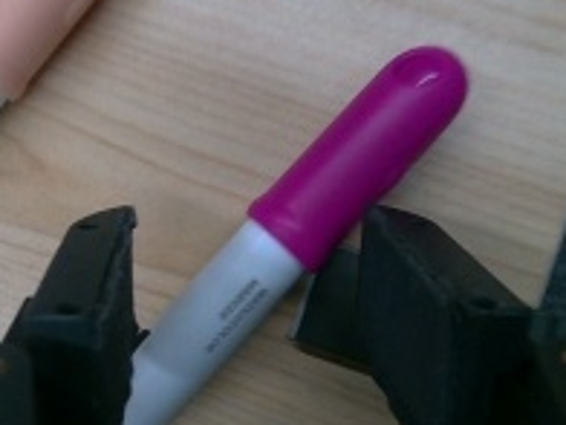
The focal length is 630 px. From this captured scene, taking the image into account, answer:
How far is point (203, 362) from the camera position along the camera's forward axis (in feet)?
0.386

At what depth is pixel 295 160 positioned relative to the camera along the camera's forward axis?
0.123 metres

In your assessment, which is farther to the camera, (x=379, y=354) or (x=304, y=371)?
(x=304, y=371)

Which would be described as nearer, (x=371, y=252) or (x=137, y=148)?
(x=371, y=252)

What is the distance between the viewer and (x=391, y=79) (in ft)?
0.391

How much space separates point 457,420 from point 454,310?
0.043 ft

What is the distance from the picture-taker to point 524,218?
0.429 ft

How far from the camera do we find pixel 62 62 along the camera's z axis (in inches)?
5.08

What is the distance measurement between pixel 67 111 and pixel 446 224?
0.265 ft

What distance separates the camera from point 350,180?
0.118 meters

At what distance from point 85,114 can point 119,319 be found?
64 millimetres

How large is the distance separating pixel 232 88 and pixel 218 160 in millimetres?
15

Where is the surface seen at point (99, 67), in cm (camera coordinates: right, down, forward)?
(-3.9, -3.1, 12.9)

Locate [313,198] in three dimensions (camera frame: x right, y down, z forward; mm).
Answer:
(5, -3, 117)

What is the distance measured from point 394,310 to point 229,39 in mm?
71

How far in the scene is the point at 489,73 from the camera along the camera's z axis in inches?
5.24

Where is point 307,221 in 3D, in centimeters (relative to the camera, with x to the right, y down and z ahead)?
(0.4, 0.2, 11.7)

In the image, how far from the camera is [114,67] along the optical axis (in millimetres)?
129

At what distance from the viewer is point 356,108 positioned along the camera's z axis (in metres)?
0.120
